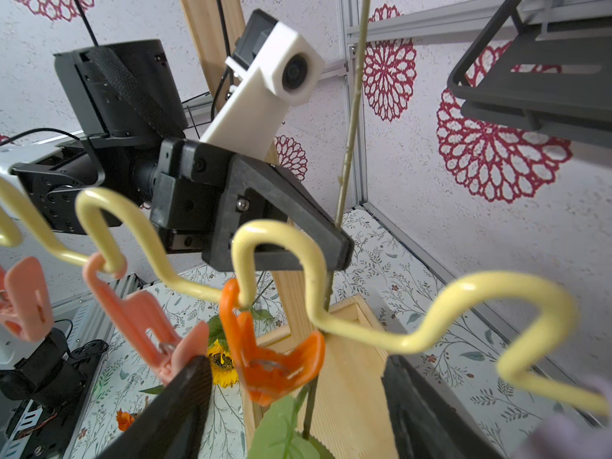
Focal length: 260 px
Where along the depth axis is the surface at column 194, row 202, counting from the camera? Answer in millimeters. Digits only.
140
Along the viewing direction, how far away is the surface at column 13, row 436? Answer in millimeters. Digits only.
432
What's the z-distance of the surface at column 493, row 20 from the camera? Answer in millimeters. Digits only.
262
Compute the depth of the surface at column 518, row 276 in camera coordinates. Answer in millimeters. Digits only.
73
How far into the scene is the surface at column 240, row 208, counting from the camera? Answer in millimeters. Digits only.
143
Find the depth of the surface at column 441, row 304. Answer in millimeters. Digits only.
84
Please report the distance between the lens and the surface at column 227, row 244. Answer in millimeters. Digits only.
149
Work out how far the surface at column 227, row 244 is from the surface at column 13, row 436. Answer in millimeters. Digits only.
630
